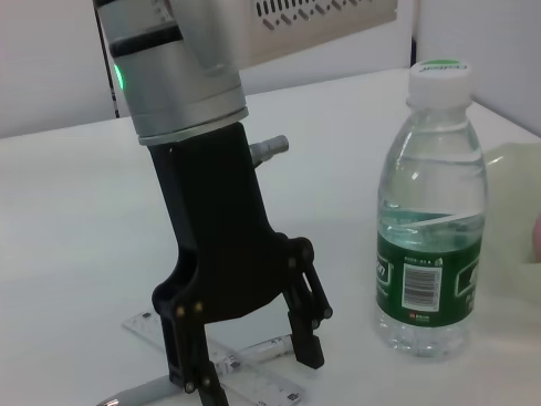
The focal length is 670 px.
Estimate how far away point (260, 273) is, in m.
0.333
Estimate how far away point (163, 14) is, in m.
0.275
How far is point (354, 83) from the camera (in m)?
0.891
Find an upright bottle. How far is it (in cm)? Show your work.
Location: (424, 214)
Edges: (425, 356), (439, 61)
Span in the image = sqrt((439 - 425)^2 + (356 - 61)^2) = 295 px
Physical span ≈ 17.7 cm
Distance from the camera = focal length * physical span / span in the image = 670 * 17.7 / 295 = 40.2 cm
